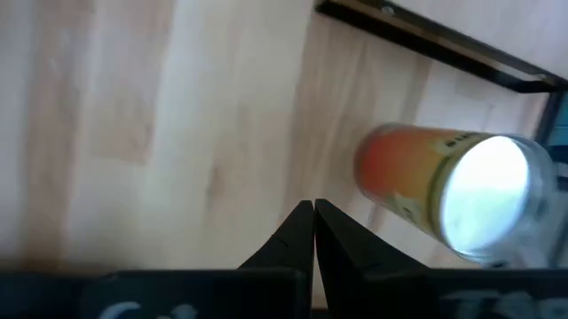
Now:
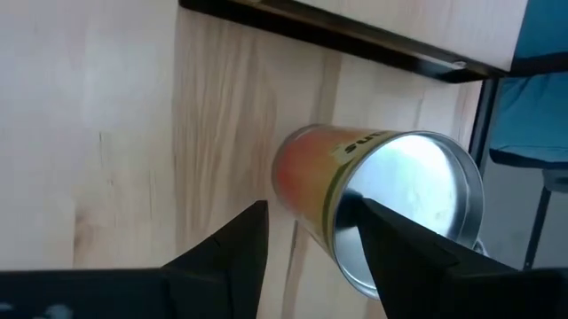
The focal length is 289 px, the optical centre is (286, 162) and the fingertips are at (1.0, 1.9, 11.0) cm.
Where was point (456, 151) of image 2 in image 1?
[537, 152]
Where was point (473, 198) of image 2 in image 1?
[546, 191]
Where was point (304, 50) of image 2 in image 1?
[403, 54]
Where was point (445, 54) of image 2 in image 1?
[529, 67]
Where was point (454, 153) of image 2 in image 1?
[535, 153]
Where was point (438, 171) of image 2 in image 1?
[516, 166]
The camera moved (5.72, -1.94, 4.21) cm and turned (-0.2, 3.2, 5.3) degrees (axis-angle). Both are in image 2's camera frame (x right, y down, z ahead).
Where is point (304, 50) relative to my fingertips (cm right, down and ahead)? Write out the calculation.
In image 1: (403, 54)
Lens distortion: small
Without the rotation = (403, 54) rotated by (0.2, -3.2, -5.3) degrees = (375, 46)
Parallax in x = 375 - 304 = 71 px
Pixels from centre = 375 - 286 = 89 px
Depth = (focal length · move right - pixels from centre · move ahead) / parallax = (289 · 5.72 - 89 · 4.21) / 71 = (1653.08 - 374.69) / 71 = 1278.39 / 71 = 18.0 cm
Right of the camera = (x - centre x) · depth / focal length = (304 - 286) · 18.0 / 289 = 1.1 cm
Down from the camera = (y - centre y) · depth / focal length = (50 - 162) · 18.0 / 289 = -7.0 cm
Offset = (right, down, depth) - fingertips = (1.1, -7.0, 18.0) - (1.0, 1.9, 11.0) = (0.1, -8.9, 7.0) cm
If I closed now, would that point be between the fingertips? no
